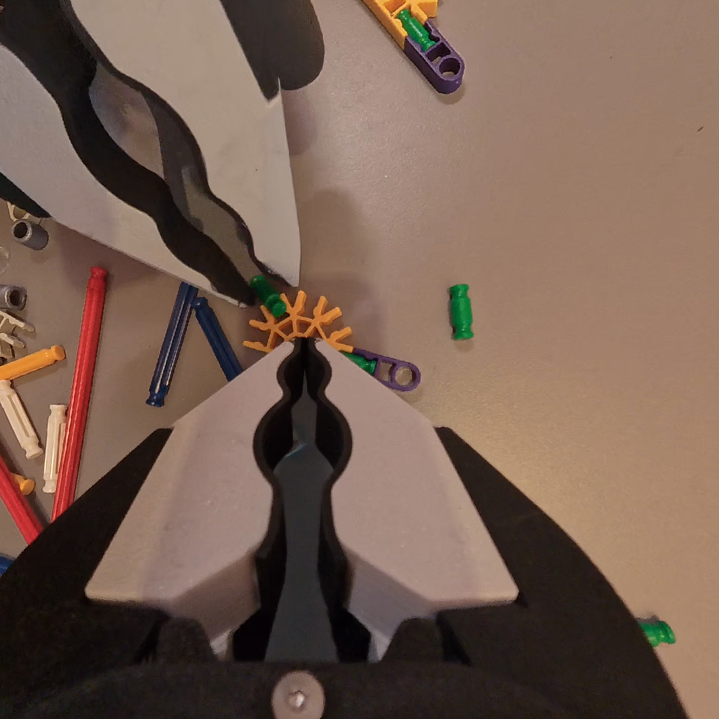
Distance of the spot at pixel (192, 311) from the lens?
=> 164mm
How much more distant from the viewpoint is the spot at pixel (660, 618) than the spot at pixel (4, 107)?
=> 54mm
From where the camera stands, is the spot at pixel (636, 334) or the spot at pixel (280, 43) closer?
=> the spot at pixel (280, 43)
